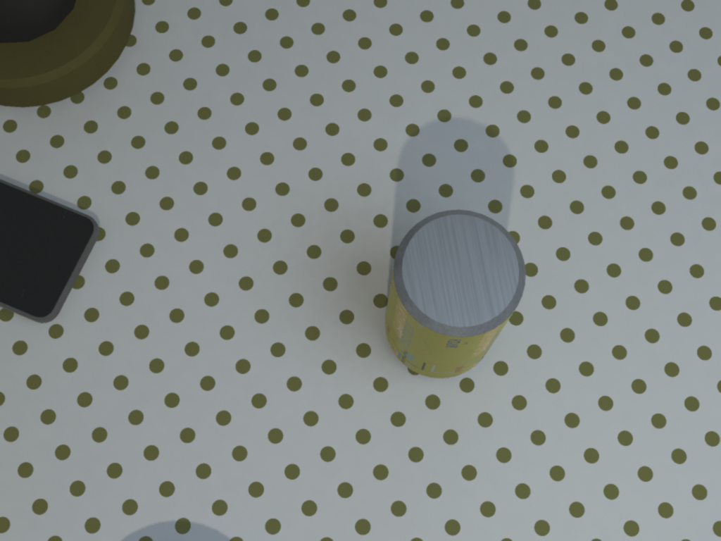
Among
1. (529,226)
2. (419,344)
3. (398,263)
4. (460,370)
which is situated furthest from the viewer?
(529,226)

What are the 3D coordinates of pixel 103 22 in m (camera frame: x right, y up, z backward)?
(-0.161, 0.155, -0.633)

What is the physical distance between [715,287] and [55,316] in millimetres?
405

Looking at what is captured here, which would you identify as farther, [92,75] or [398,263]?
[92,75]

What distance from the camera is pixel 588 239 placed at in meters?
0.634

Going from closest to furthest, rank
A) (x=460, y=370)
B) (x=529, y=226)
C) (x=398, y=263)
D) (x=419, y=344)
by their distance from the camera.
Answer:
1. (x=398, y=263)
2. (x=419, y=344)
3. (x=460, y=370)
4. (x=529, y=226)

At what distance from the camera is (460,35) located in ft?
2.207

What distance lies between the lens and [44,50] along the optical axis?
627 mm

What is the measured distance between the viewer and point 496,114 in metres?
0.657

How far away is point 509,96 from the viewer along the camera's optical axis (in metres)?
0.661

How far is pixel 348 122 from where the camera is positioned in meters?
0.654

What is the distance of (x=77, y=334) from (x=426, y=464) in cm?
22.4

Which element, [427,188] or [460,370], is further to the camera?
[427,188]

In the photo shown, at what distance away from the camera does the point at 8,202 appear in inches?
24.68

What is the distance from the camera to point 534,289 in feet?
2.048

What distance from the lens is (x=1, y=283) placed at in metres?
0.612

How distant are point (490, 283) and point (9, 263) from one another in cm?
30.2

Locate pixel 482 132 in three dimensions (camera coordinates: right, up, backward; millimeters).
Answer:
(79, 89, -653)

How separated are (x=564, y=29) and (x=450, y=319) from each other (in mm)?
275

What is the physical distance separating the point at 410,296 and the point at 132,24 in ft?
0.979

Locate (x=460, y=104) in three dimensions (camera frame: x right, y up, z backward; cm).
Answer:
(6.5, 10.8, -65.9)

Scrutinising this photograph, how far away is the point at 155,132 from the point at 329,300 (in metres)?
0.158

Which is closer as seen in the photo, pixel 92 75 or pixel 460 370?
pixel 460 370
